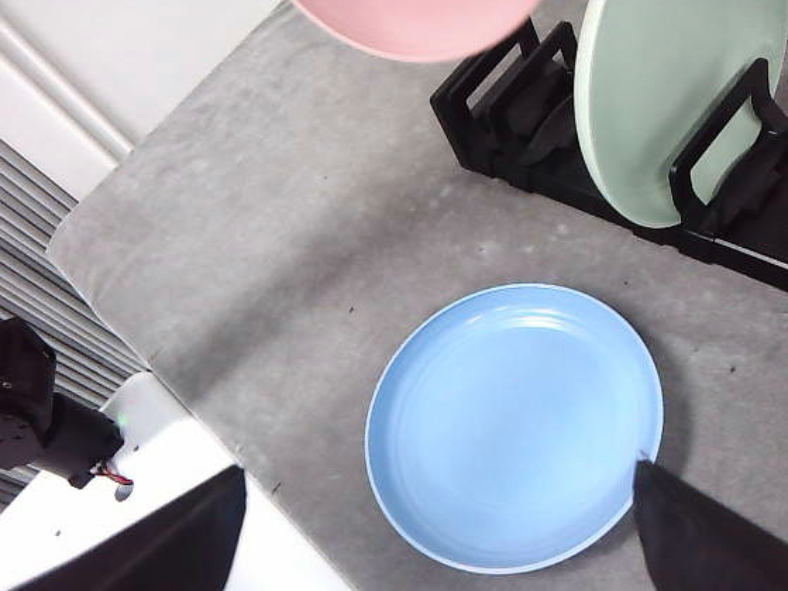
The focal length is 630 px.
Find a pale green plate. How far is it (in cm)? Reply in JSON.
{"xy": [661, 57], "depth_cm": 39.3}
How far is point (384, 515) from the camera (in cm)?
43.8
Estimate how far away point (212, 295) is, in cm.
63.0
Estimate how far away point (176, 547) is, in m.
0.10
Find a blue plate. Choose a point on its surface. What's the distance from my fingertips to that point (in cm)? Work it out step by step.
Where the fingertips would meet: at (444, 483), depth: about 12.3 cm
Blue plate: at (515, 418), depth: about 42.9 cm
Forward = object depth - fingertip depth = 42.9 - 12.3 = 30.6 cm
Right of the fingertips: about 5.0 cm
Down from the fingertips: about 2.9 cm
Total distance = sqrt(forward^2 + right^2 + down^2) = sqrt(30.6^2 + 5.0^2 + 2.9^2) = 31.1 cm
